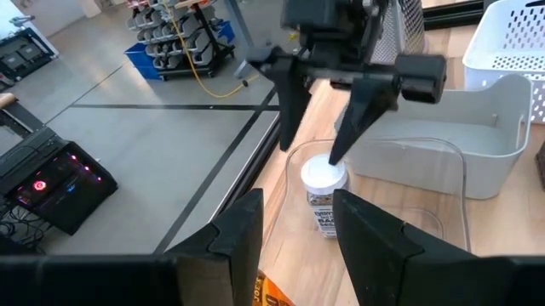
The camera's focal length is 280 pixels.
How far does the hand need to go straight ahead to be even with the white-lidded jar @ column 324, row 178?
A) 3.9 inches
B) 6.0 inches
B
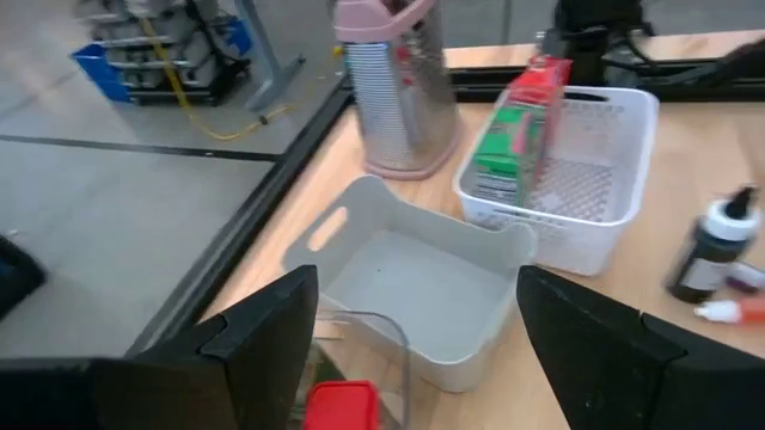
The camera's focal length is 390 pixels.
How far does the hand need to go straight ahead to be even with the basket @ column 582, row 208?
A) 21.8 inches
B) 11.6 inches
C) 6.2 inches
B
